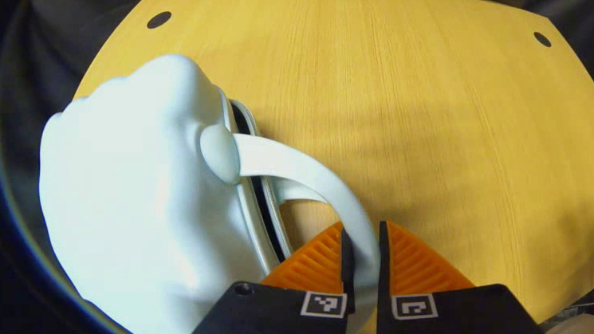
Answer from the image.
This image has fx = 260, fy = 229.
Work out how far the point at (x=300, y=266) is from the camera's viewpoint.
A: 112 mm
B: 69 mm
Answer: A
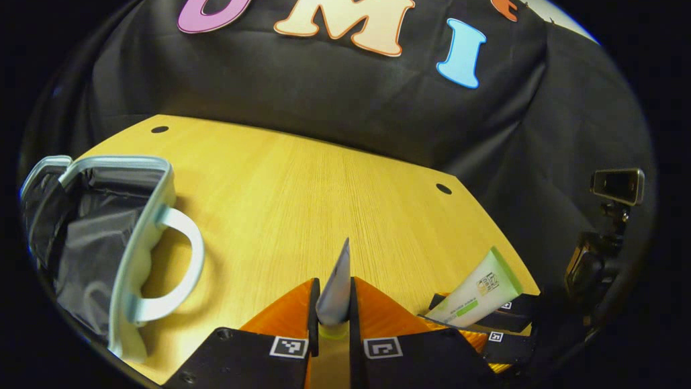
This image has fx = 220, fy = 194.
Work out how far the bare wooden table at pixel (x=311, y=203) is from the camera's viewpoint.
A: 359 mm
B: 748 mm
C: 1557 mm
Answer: A
